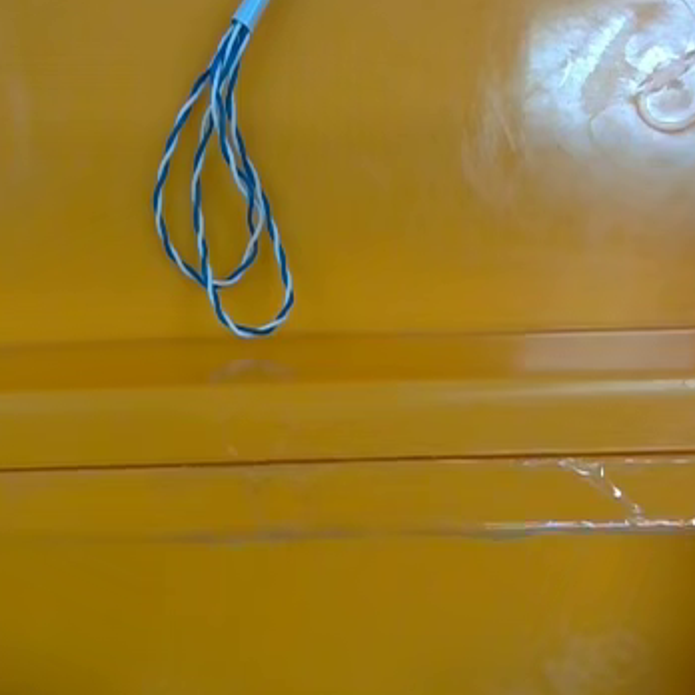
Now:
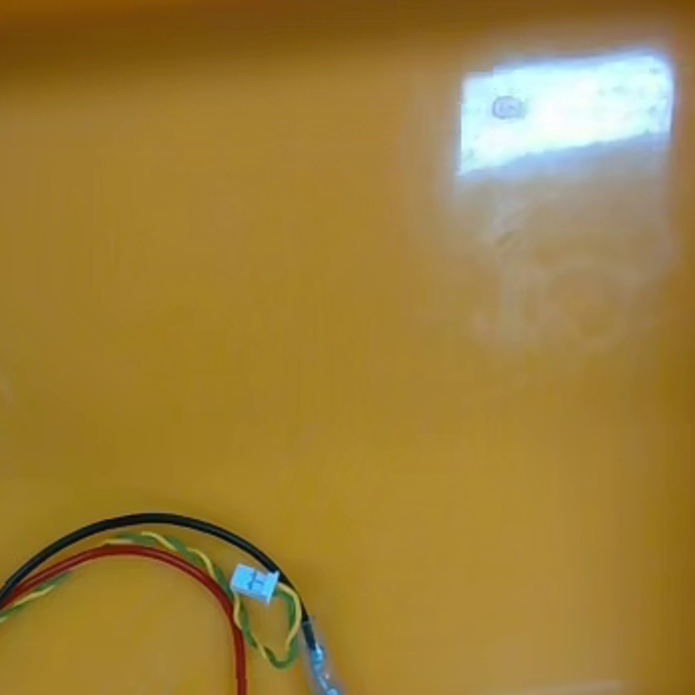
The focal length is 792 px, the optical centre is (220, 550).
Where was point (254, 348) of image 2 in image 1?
[422, 672]
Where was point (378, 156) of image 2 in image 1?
[513, 575]
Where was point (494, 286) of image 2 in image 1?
[574, 648]
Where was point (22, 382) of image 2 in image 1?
[277, 680]
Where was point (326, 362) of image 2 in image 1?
[465, 683]
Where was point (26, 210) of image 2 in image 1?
[296, 589]
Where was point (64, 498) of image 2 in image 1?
out of view
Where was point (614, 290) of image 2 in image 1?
[649, 655]
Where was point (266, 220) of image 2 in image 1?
[440, 605]
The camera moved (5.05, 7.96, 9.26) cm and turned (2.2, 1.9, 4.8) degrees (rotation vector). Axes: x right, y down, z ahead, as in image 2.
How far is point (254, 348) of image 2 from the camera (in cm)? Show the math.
Same point in image 1: (422, 672)
Lens distortion: small
With the camera's turn undone = (422, 672) rotated by (-2.2, -1.9, -4.8) degrees = (406, 686)
Disparity in y = 686 − 348 = 338 px
Pixels from centre = 686 − 550 = 136 px
Depth = (focal length × move down − pixels from centre × move ahead) / disparity = (792 × 7.96 − 136 × 9.26) / 338 = (6304.32 − 1259.36) / 338 = 5044.96 / 338 = 14.9 cm
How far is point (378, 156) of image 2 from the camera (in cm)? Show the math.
Same point in image 1: (513, 575)
Lens distortion: small
With the camera's turn undone = (513, 575) rotated by (-2.2, -1.9, -4.8) degrees = (486, 582)
Disparity in y = 582 − 156 = 426 px
Pixels from centre = 582 − 550 = 32 px
Depth = (focal length × move down − pixels from centre × move ahead) / disparity = (792 × 7.96 − 32 × 9.26) / 426 = (6304.32 − 296.32) / 426 = 6008 / 426 = 14.1 cm
